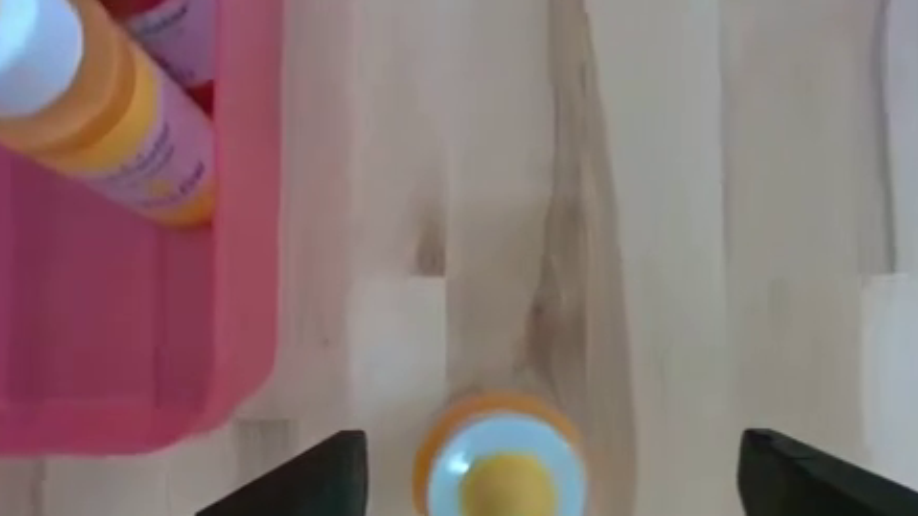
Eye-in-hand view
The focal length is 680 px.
Is more or less of the translucent pink tray at x=28, y=293 found on the photo's left half than on its right half?
=> More
For someone being photographed and looking back at this camera, is the translucent pink tray at x=28, y=293 on their left or right?
=> Right
Which side of the yellow-orange bottle at x=59, y=84 would I tap, left or right as seen in the image, to move it closer to the orange food coloring bottle at x=498, y=481?
=> Left
Supposing the image were spun a quarter turn twice, would the orange food coloring bottle at x=498, y=481 lie to the right or left of the yellow-orange bottle at x=59, y=84?
=> Left
